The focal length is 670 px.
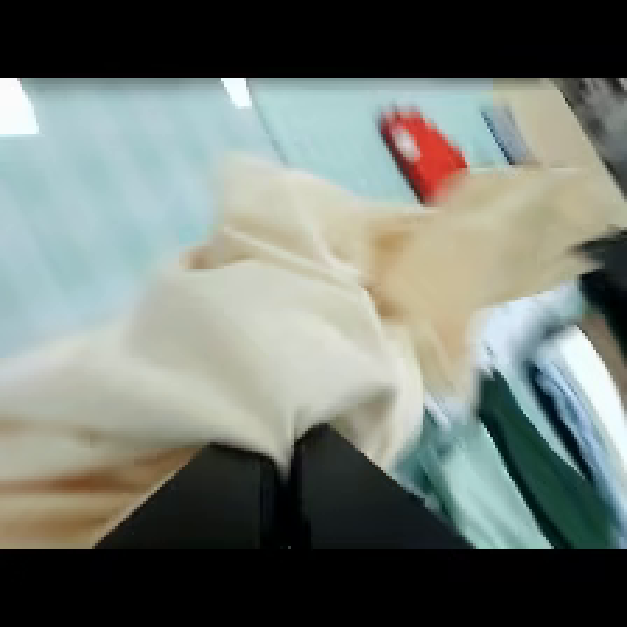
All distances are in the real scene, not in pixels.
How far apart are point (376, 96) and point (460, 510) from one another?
75.4 centimetres

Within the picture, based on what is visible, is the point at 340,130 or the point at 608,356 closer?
the point at 340,130

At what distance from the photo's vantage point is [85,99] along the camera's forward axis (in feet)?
2.043

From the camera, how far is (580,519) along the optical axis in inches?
41.07

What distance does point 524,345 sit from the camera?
1229mm

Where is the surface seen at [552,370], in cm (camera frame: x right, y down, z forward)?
(49.3, 8.8, 127.0)

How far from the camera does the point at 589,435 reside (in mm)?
1246

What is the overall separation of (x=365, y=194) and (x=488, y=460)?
0.425 meters

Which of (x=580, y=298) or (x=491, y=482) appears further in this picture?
(x=580, y=298)

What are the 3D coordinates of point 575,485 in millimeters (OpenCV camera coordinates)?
(462, 264, 1097)

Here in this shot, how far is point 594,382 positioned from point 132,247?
1.095 meters

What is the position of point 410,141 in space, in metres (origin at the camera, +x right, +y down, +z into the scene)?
(0.214, -0.332, 1.220)

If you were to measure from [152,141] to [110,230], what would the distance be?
12.5 centimetres

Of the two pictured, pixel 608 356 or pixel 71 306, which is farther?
pixel 608 356

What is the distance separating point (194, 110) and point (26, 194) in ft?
0.872

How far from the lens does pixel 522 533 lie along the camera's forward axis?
856 mm

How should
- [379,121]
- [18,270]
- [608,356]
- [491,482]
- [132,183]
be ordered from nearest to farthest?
[18,270] < [132,183] < [491,482] < [379,121] < [608,356]

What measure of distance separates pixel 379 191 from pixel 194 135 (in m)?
0.416

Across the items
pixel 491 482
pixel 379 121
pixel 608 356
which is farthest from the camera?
pixel 608 356

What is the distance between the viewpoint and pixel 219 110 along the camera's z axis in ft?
2.591

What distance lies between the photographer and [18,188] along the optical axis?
1.738 feet

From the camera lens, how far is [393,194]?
3.595ft

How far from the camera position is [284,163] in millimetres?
871
